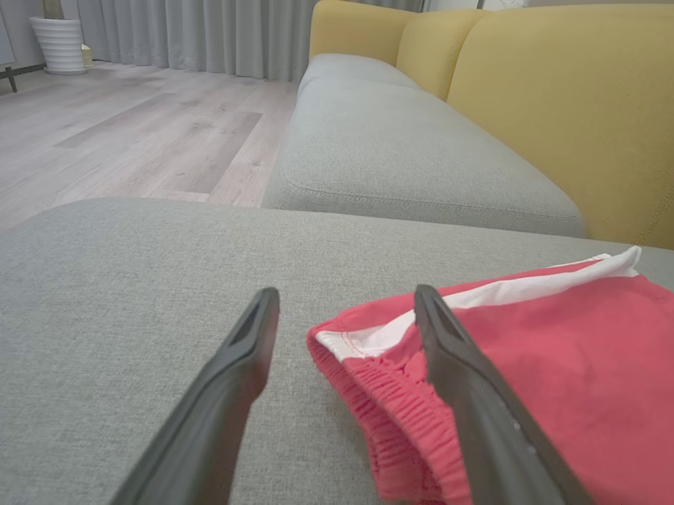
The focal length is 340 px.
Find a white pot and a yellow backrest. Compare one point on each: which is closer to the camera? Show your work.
White pot: pixel (60, 42), depth ≈ 239.5 cm
Yellow backrest: pixel (632, 118), depth ≈ 56.1 cm
Comparison: 56.1 < 239.5
Closer: yellow backrest
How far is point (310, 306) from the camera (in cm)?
24.1
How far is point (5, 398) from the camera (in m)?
0.17
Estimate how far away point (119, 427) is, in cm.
16.1
